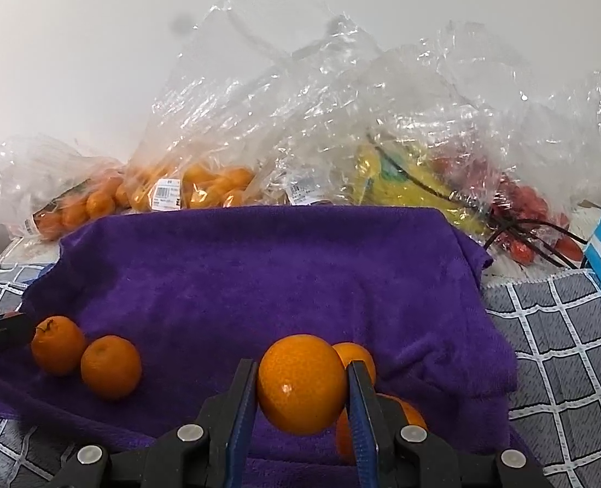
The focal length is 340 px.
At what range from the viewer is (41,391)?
0.566ft

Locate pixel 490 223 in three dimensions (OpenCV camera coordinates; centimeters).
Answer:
(16.7, -2.2, 26.5)

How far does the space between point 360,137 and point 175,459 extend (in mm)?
300

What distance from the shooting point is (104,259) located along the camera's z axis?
28.5cm

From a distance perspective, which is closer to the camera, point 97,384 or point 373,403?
point 373,403

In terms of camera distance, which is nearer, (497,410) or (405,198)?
(497,410)

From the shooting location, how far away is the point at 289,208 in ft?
0.911

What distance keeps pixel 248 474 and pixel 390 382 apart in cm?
9.4

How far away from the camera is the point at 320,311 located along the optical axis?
22.2 cm

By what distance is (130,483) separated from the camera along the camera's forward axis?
0.056 meters

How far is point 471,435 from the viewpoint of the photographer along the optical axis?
0.121 metres

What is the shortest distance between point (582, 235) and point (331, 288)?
30.1cm

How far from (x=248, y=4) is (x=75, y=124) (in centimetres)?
30.8

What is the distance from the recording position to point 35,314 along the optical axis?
0.201 meters

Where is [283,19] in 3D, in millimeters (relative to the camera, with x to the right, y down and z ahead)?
(-19, -256, 320)

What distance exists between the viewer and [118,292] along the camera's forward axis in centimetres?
25.8

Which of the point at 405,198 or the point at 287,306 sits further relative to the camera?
the point at 405,198
